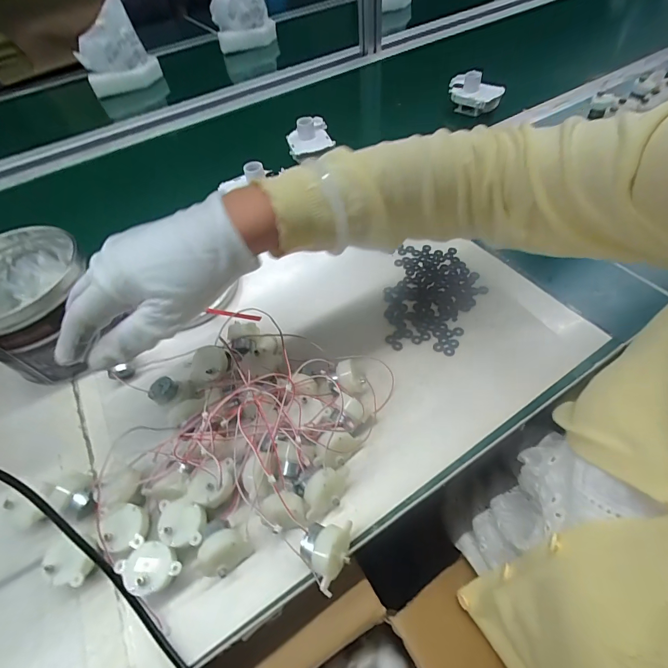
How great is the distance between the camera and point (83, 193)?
674mm

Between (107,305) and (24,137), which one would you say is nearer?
(107,305)

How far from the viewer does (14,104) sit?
0.847 metres

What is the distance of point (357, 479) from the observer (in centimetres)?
29.2

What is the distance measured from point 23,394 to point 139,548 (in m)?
0.221

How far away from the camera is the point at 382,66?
0.888 m

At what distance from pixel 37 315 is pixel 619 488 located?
458mm

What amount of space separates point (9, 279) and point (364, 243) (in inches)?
15.33

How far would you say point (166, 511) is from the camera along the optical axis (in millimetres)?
269

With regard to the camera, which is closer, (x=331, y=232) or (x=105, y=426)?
(x=331, y=232)

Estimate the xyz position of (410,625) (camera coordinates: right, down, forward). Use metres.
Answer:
(0.060, 0.231, 0.281)

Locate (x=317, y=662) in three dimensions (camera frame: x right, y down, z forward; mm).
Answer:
(-13, 259, 279)

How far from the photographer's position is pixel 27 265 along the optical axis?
382 millimetres

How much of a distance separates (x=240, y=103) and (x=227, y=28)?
0.324 meters

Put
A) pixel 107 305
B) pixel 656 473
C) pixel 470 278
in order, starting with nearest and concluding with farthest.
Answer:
pixel 656 473 < pixel 107 305 < pixel 470 278

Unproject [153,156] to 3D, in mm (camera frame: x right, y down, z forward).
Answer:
(-350, -345, 685)

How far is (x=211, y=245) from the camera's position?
225 millimetres

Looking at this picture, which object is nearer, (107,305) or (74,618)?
(107,305)

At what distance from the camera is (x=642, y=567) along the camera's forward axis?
17.1 cm

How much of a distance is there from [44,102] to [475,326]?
1.116 meters

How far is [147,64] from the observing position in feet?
2.633

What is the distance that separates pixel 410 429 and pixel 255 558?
16.0cm

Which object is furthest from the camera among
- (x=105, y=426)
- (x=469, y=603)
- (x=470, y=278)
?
(x=470, y=278)
